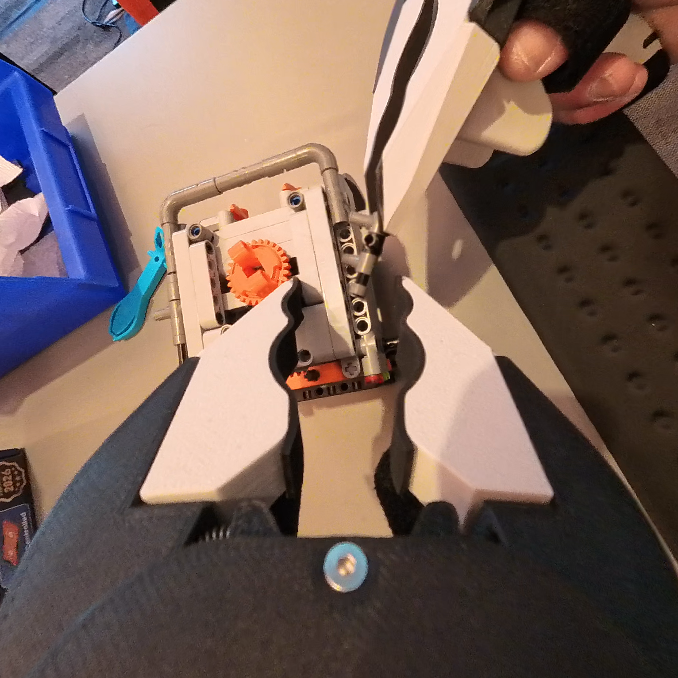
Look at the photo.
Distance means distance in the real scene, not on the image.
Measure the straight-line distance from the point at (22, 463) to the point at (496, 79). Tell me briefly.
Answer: Close to 42.0 centimetres.
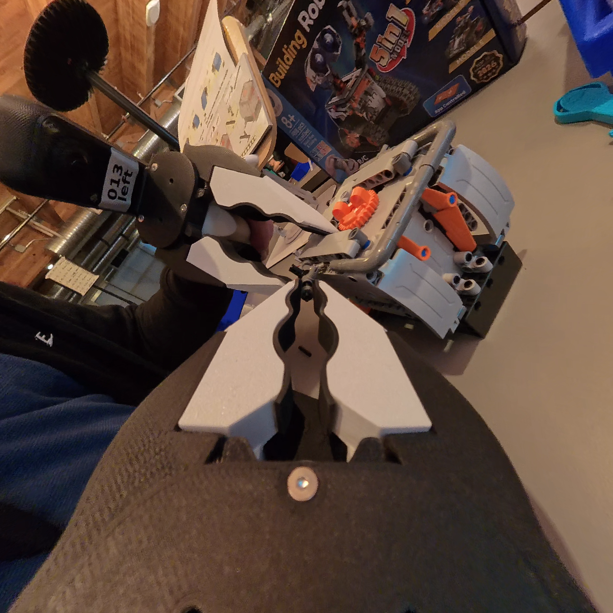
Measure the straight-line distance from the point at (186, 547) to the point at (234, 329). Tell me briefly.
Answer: Close to 6.2 centimetres.
